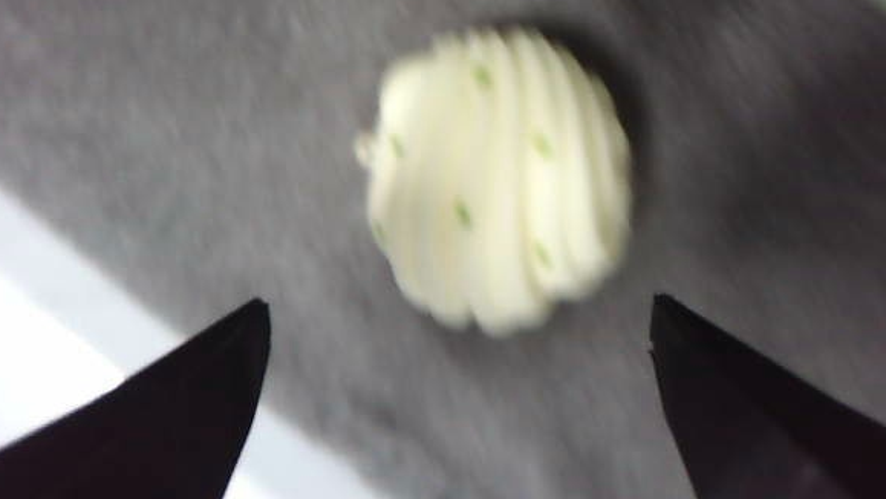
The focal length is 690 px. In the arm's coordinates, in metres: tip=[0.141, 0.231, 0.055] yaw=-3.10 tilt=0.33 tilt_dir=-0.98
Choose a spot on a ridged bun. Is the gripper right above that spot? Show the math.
Ridged bun: at (499, 181)
Going straight down, the gripper lands at: (471, 303)
Gap right in the picture ≈ 0.005 m
Gap up in the picture ≈ 0.025 m
Picture right, in the arm's axes = (cos(yaw), sin(yaw)) = (cos(-3.10), sin(-3.10)) = (-0.999, -0.042)
Picture up, in the arm's axes = (-sin(yaw), cos(yaw)) = (0.042, -0.999)
Move = gap right × picture right + gap up × picture up = 0.005 × (-0.999, -0.042) + 0.025 × (0.042, -0.999) = (-0.004, -0.025) m
Target = tip + move = (0.141, 0.231) + (-0.004, -0.025) = (0.137, 0.206) m
Length of the move = √((-0.004)² + (-0.025)²) = 0.025 m
Lined up (within 0.02 m)? 0.025 ≥ 0.02, so no
